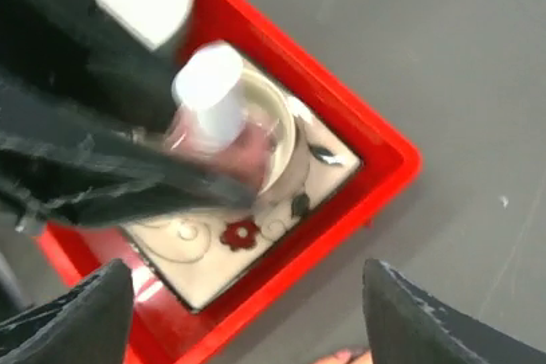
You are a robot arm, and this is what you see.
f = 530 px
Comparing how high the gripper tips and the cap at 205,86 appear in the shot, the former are lower.
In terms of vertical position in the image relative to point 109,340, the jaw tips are further up.
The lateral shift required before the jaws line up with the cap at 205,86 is 0.5 inches left.
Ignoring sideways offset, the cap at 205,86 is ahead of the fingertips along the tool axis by 1.6 inches.
